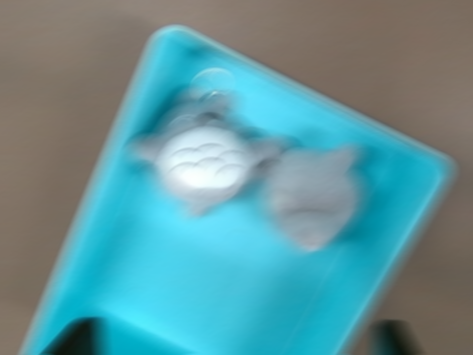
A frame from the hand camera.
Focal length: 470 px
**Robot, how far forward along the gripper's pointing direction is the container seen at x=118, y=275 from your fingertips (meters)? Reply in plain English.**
The container seen at x=118, y=275 is 0.320 m ahead.

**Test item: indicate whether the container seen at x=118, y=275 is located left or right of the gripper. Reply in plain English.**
Left for the container seen at x=118, y=275.

